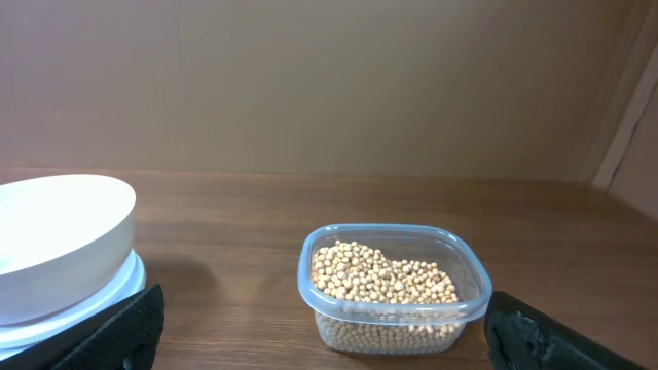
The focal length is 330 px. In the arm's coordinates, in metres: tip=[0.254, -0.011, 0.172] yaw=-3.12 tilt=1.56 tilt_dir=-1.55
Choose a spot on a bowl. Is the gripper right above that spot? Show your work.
Bowl: at (67, 212)
Spot straight below the gripper: below the picture
Gap right in the picture: about -0.275 m
Gap up in the picture: about 0.235 m
Picture right, in the arm's axes = (cos(yaw), sin(yaw)) = (cos(-3.12), sin(-3.12)) = (-1.000, -0.022)
Picture up, in the arm's axes = (-sin(yaw), cos(yaw)) = (0.022, -1.000)
Move = gap right * picture right + gap up * picture up = -0.275 * (-1.000, -0.022) + 0.235 * (0.022, -1.000) = (0.280, -0.229) m
Goal = tip + move = (0.254, -0.011) + (0.280, -0.229) = (0.534, -0.240) m
Length of the move = sqrt(0.280^2 + (-0.229)^2) = 0.362 m
Lined up (within 0.02 m)? 0.362 >= 0.02, so no
